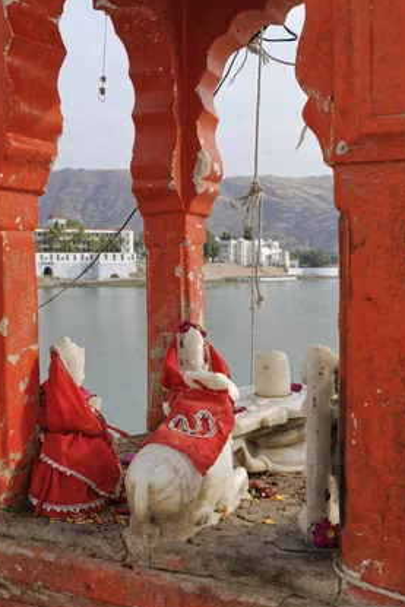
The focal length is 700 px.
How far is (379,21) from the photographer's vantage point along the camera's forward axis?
8.23 feet

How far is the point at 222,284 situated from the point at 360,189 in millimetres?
56901

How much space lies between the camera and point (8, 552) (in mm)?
3212

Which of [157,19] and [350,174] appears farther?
[157,19]

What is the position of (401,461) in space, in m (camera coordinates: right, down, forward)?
(0.72, 0.57, 2.53)

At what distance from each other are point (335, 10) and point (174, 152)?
2.49m

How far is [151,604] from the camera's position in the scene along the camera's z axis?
290cm

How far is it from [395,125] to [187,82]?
2.97 meters

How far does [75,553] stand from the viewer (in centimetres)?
310

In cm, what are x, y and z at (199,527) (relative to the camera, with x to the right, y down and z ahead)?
(-1, 102, 319)

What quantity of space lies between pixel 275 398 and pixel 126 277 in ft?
165

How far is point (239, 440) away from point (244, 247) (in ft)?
134

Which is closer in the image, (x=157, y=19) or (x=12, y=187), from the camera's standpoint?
(x=12, y=187)

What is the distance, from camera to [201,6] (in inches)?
202

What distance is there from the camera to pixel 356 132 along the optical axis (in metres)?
2.52

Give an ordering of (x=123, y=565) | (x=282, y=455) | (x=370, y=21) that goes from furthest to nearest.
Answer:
(x=282, y=455) > (x=123, y=565) > (x=370, y=21)

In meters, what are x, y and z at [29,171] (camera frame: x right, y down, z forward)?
(-0.86, -0.65, 3.43)

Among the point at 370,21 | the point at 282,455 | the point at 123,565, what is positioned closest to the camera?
the point at 370,21

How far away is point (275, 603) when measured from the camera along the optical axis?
2.67m

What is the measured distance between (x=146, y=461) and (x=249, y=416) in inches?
58.2

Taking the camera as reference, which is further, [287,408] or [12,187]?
[287,408]

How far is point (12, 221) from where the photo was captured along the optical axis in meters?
3.39

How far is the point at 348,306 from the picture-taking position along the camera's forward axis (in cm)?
261
